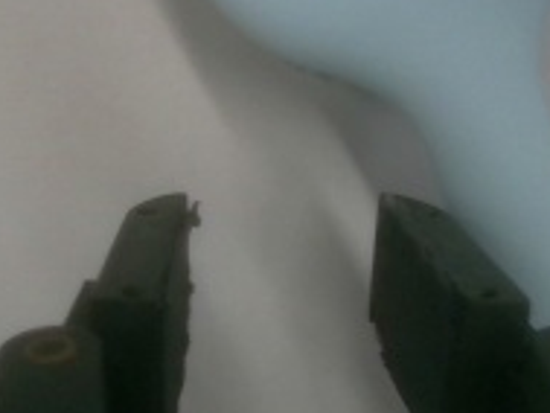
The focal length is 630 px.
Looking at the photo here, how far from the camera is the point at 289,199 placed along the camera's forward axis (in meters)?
0.139

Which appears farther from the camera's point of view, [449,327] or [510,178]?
[510,178]

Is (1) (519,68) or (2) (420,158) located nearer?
(1) (519,68)

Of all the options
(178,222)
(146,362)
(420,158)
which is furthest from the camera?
(420,158)

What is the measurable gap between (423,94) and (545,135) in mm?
22

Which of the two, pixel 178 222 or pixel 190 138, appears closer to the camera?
pixel 178 222

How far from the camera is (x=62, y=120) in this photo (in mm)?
143

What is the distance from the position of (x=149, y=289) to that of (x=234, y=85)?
0.247 ft

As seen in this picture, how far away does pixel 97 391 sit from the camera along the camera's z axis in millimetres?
62

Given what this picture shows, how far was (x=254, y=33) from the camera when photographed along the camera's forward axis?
0.369 feet

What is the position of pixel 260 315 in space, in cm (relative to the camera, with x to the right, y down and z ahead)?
(-0.3, 2.4, 13.8)

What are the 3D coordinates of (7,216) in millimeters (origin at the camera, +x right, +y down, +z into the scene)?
(-63, 2, 143)

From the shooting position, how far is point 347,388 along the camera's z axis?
0.447 feet

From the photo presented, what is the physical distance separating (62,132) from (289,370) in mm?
74

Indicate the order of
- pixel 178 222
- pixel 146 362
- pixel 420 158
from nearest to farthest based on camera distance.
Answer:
pixel 146 362, pixel 178 222, pixel 420 158

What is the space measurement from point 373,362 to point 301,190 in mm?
40

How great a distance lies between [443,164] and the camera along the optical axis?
0.327ft

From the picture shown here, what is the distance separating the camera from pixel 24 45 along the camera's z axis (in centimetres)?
14.5

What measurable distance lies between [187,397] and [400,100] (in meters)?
0.078

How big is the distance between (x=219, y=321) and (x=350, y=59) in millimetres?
63

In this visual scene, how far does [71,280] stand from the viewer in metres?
0.141

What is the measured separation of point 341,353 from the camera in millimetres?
137

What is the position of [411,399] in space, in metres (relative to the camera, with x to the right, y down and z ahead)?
(0.018, 0.026, 0.086)
